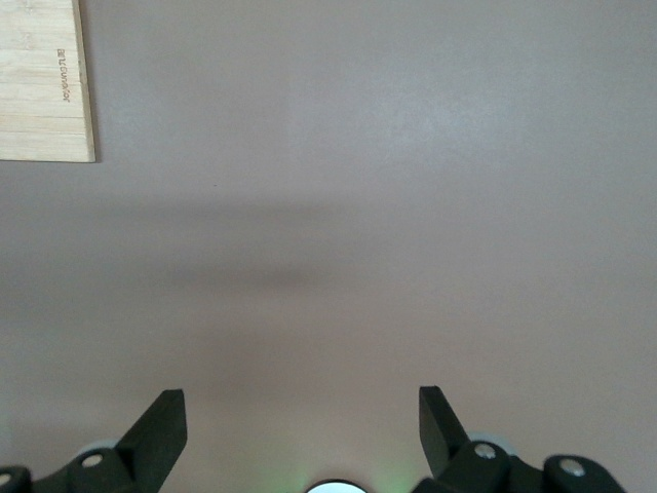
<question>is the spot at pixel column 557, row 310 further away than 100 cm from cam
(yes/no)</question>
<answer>no</answer>
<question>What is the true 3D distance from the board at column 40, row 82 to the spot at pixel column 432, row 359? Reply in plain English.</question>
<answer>Roughly 71.9 cm.</answer>
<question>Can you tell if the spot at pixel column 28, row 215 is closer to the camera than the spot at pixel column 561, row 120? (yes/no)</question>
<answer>no</answer>
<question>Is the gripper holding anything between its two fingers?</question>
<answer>No, there is nothing between the gripper's fingers.</answer>
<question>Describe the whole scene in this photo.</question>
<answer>The view shows a mostly empty, plain greyish surface with soft reflections and shadows. The corner of a pale board with small brown lettering pokes in at the top left. Two black gripper fingers reach in from the bottom, with a bright rounded shape between them at the edge.</answer>
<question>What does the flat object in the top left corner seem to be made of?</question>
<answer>It seems to be made of light-coloured wood or bamboo.</answer>
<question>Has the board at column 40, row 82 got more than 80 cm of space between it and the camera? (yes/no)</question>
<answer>no</answer>
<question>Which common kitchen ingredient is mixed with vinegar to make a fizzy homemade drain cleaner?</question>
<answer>Baking soda</answer>
